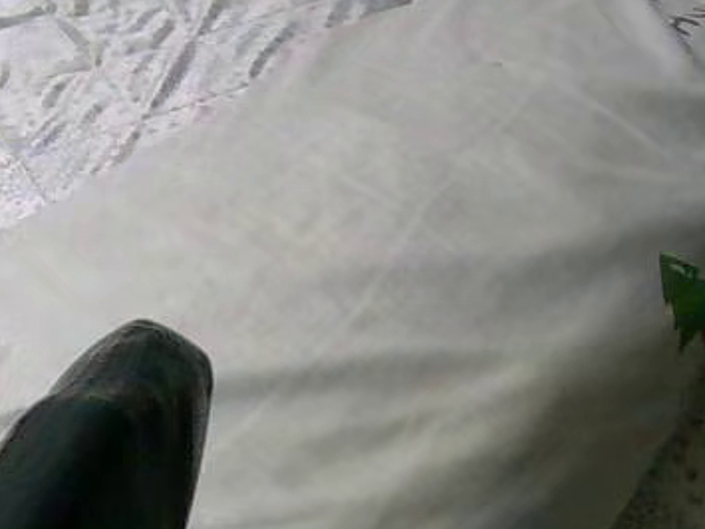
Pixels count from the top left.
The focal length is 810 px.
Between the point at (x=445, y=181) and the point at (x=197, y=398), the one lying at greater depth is the point at (x=445, y=181).
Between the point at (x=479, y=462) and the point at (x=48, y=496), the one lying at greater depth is the point at (x=479, y=462).
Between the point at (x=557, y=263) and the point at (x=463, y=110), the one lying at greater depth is the point at (x=463, y=110).
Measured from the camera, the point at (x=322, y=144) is 39.6 centimetres away.
